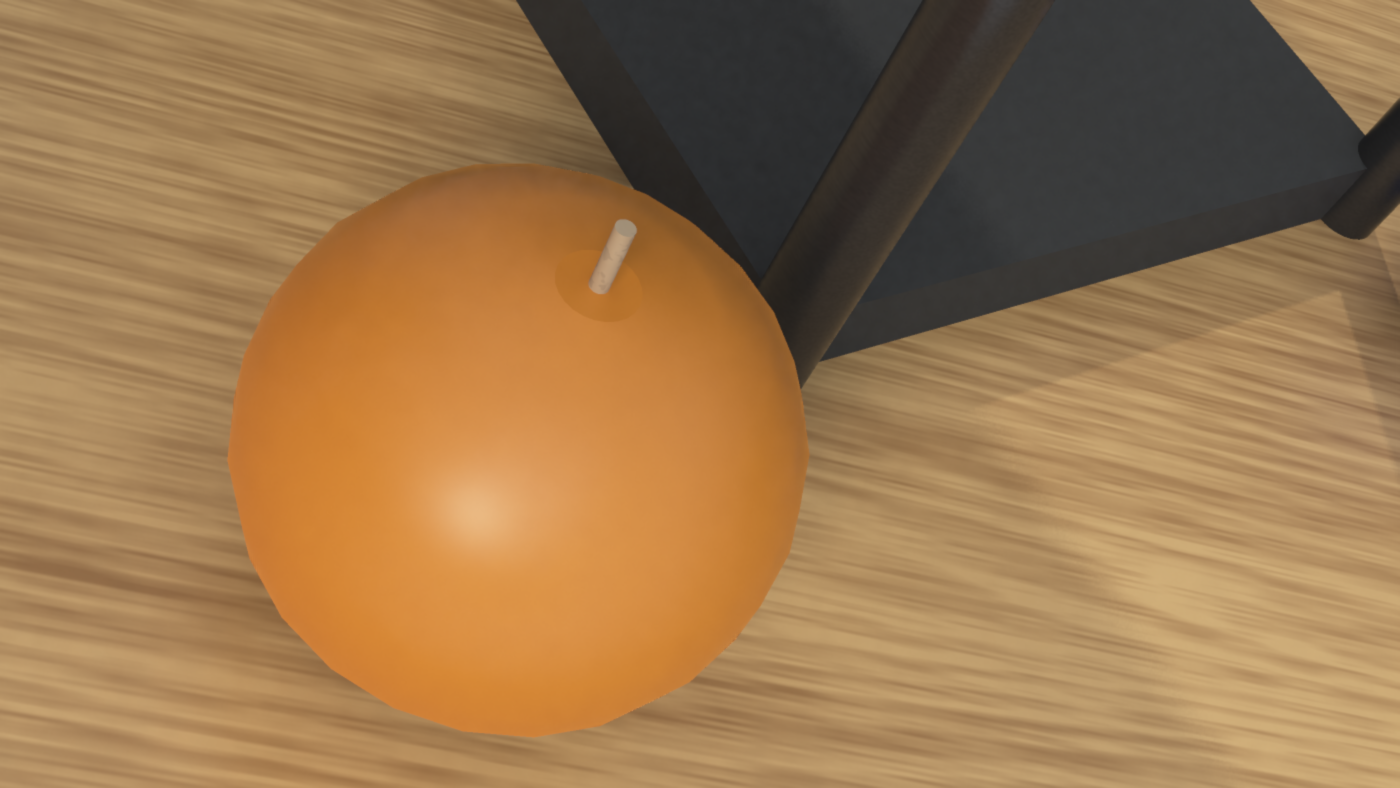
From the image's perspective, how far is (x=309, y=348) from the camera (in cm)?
20.0

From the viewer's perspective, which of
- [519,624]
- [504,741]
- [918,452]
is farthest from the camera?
[918,452]

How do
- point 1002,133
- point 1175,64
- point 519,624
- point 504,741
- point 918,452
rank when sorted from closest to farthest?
point 519,624 < point 504,741 < point 918,452 < point 1002,133 < point 1175,64

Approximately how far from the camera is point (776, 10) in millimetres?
325

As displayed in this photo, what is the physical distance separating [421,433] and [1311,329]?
218 millimetres

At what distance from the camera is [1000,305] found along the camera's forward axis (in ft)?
1.050

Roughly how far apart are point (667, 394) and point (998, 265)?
0.122 metres

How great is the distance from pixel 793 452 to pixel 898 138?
5.1 cm

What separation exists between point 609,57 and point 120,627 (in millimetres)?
130

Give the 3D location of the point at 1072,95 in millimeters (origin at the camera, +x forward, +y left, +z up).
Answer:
(341, -71, 57)

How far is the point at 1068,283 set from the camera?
32.8 cm

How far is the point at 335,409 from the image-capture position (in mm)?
196

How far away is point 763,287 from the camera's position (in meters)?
0.272

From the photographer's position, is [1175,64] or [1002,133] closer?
[1002,133]

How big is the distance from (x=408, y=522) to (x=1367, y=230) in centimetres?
25.1

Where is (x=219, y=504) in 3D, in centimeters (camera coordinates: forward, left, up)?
(24.6, 6.6, -1.5)

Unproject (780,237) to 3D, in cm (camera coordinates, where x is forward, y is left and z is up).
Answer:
(29.1, -1.3, 2.6)

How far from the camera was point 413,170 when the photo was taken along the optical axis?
11.56 inches

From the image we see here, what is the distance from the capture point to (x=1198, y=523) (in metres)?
0.308

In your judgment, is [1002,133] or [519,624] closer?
[519,624]

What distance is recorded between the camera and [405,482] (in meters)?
0.192

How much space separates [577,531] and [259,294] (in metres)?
0.097

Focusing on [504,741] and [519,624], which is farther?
[504,741]
